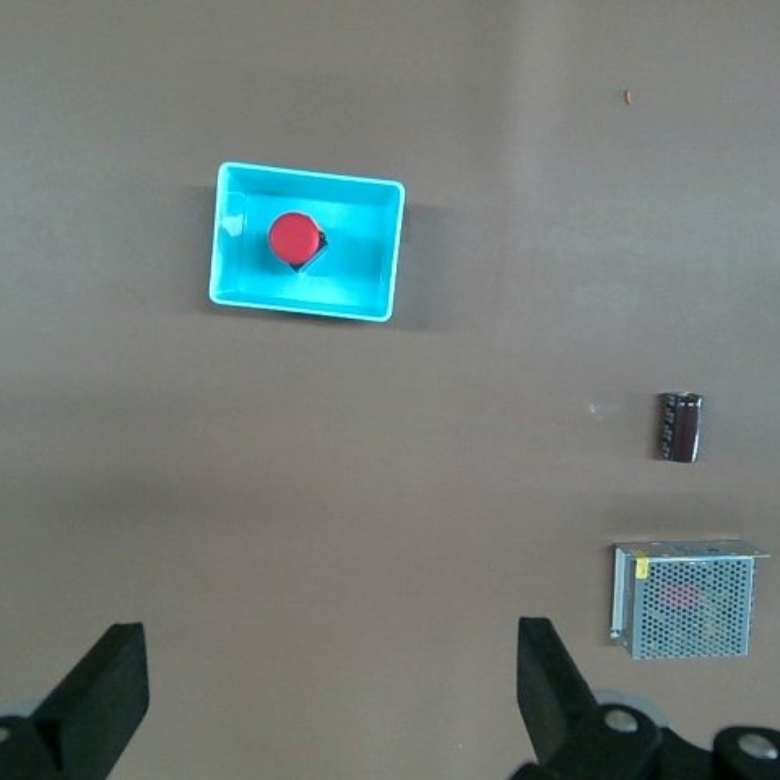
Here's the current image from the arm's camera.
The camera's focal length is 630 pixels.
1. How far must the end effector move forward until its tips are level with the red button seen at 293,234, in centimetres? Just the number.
33
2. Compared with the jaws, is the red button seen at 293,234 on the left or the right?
left
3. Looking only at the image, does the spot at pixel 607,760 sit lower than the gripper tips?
yes
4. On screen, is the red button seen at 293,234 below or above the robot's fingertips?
above
